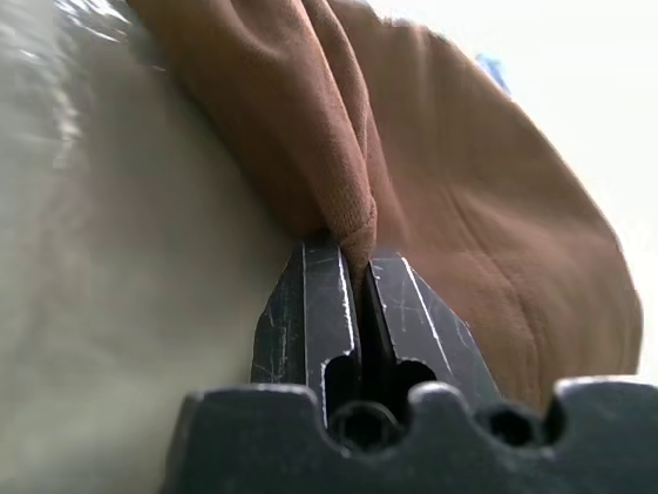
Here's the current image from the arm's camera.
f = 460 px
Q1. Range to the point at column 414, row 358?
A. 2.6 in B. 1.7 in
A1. A. 2.6 in

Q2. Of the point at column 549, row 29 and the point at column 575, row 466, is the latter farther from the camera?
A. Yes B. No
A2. B. No

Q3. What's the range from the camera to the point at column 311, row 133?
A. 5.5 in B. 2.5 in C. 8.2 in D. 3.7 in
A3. D. 3.7 in

